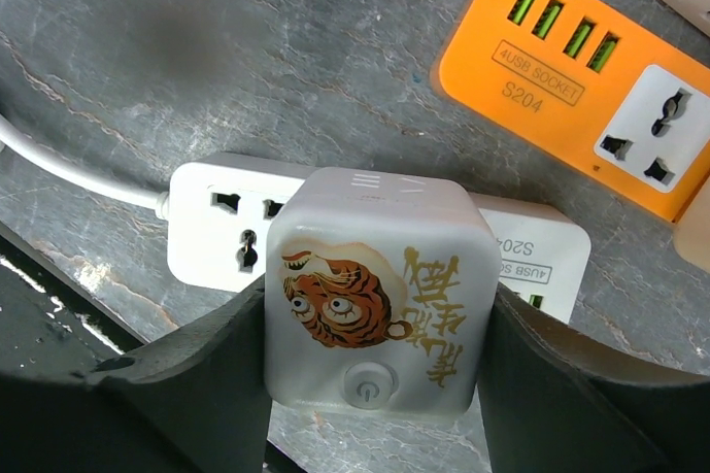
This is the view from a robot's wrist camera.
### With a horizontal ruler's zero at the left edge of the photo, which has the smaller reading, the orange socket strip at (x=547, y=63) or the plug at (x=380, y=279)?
the plug

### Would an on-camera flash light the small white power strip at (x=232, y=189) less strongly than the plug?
yes

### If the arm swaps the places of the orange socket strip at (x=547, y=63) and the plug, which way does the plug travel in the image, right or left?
right

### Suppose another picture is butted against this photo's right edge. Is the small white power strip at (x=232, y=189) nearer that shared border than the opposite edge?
no

